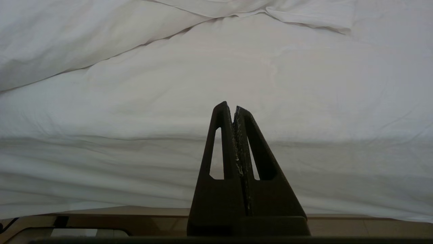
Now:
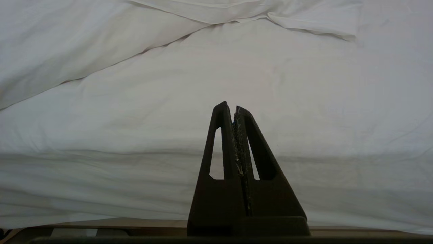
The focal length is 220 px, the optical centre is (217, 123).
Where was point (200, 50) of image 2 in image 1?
[201, 42]
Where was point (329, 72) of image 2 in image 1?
[325, 62]
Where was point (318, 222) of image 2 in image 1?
[315, 210]
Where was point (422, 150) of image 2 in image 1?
[411, 135]
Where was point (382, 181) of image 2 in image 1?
[375, 166]
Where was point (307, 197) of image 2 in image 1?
[303, 183]
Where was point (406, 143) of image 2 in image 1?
[397, 129]
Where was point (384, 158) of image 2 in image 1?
[376, 143]
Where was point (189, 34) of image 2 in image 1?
[190, 27]
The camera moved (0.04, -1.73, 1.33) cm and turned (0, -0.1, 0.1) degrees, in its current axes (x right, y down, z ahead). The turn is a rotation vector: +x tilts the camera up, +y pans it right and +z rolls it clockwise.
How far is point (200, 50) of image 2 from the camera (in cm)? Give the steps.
Same point in image 1: (201, 42)
Lens distortion: small
With the camera's turn undone = (201, 42) rotated by (0, 0.1, -0.1) degrees = (201, 42)
Shift in y = 42 − 50 = -8 px, too small to triangulate
Depth by eye ≈ 33.4 cm
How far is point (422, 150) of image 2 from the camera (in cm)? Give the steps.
Same point in image 1: (411, 135)
Lens distortion: small
With the camera's turn undone = (411, 135) rotated by (0, 0.1, -0.1) degrees = (412, 135)
Shift in y = 135 − 150 = -15 px
Pixels from centre = 135 − 123 = 12 px
Depth = (focal length × move down − pixels from centre × move ahead) ÷ shift = (220 × (-1.73) − 12 × 1.33) ÷ (-15) = (-380.6 − 15.96) ÷ (-15) = -396.56 ÷ (-15) = 26.4 cm
